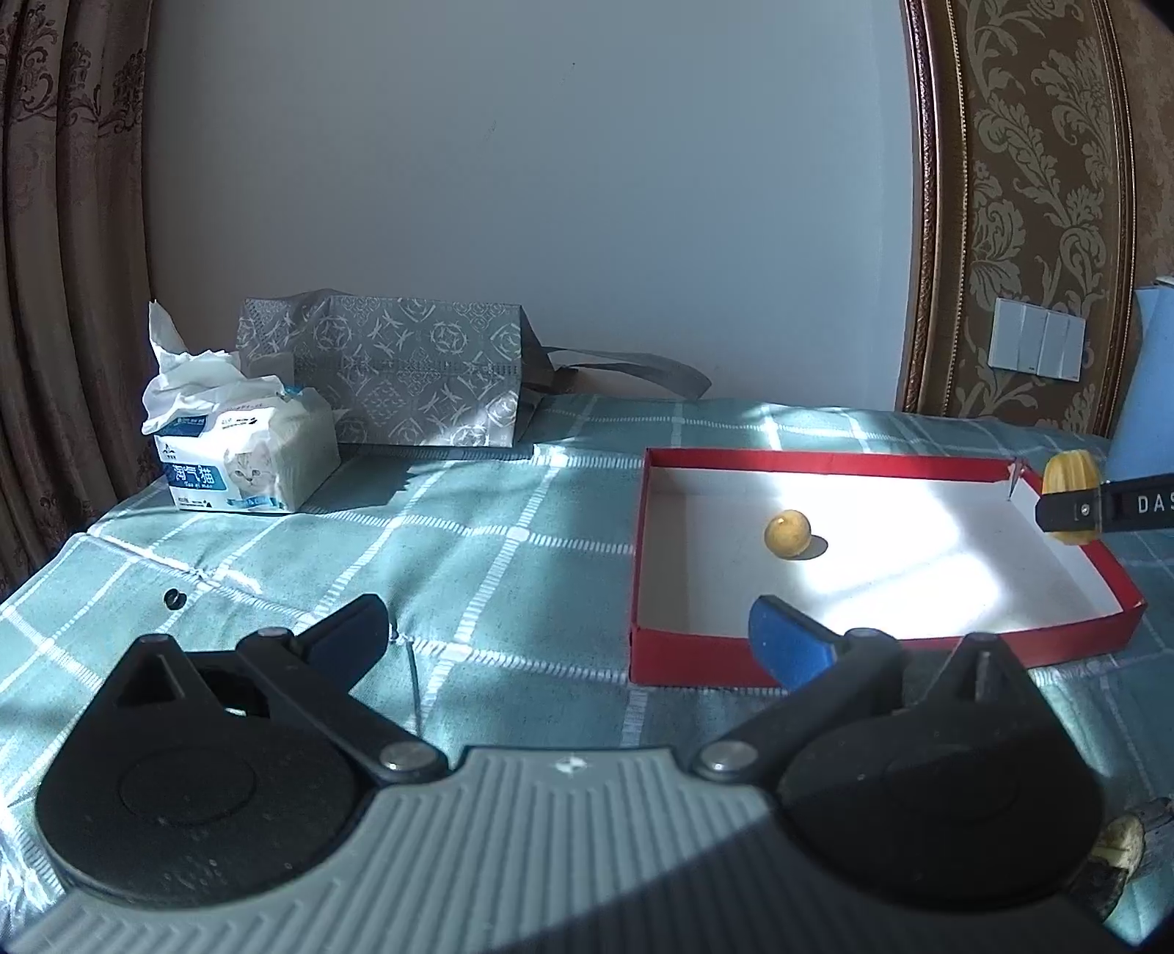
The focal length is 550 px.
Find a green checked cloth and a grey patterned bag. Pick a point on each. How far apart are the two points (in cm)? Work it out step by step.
Green checked cloth: pixel (499, 564), depth ≈ 31.3 cm
Grey patterned bag: pixel (417, 372), depth ≈ 45.0 cm
Difference in the image plane ≈ 16.3 cm
Depth difference = 45.0 - 31.3 = 13.7 cm
Straight-line distance = √(difference in the image plane² + depth difference²) = √(16.3² + 13.7²) = 21.3 cm
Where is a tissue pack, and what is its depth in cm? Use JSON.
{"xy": [258, 455], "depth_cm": 34.2}
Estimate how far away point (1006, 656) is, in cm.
6.9
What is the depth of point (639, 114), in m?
0.580
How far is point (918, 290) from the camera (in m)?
0.511
